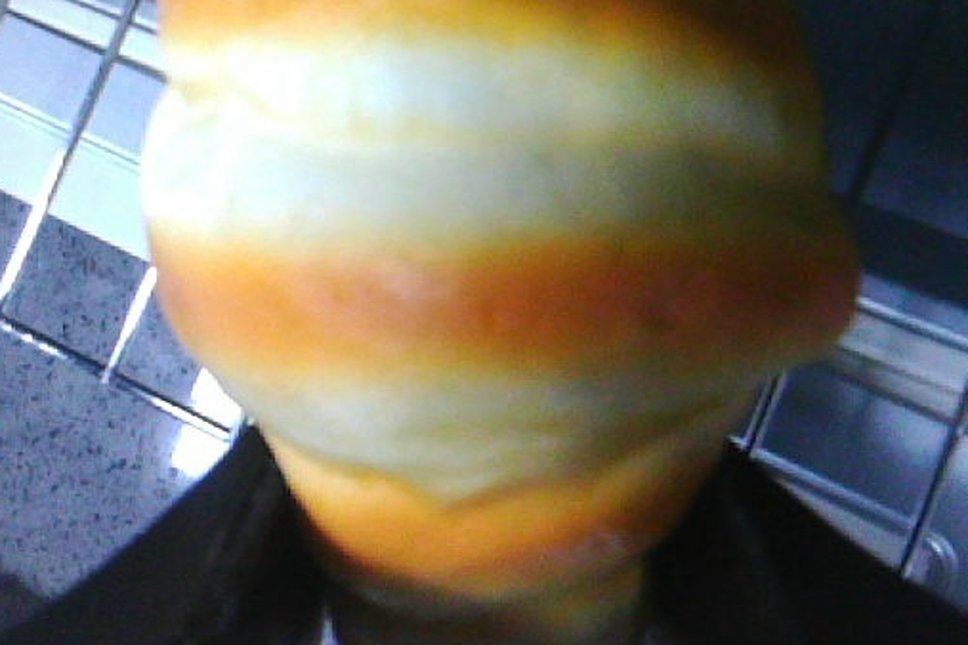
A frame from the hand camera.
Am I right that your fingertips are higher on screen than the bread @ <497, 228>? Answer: No.
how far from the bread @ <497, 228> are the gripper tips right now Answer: Estimated at 2.4 inches.
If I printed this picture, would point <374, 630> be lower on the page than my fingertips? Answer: Yes.
